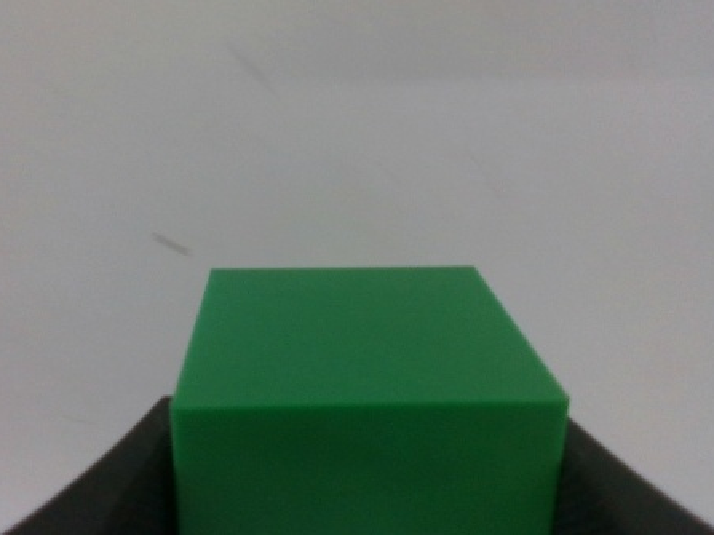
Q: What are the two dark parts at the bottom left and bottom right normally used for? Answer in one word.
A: Gripping
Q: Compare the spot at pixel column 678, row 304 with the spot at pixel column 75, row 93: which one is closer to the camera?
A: spot at pixel column 75, row 93
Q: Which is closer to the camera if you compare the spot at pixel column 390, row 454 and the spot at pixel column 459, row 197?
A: spot at pixel column 390, row 454
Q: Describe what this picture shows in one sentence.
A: A plain green block sits between the dark fingers of a gripper, in front of a pale grey-white surface.
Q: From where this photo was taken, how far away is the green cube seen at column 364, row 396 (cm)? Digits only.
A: 9.8
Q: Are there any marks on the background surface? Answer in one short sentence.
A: Yes, there are a few faint marks on it.
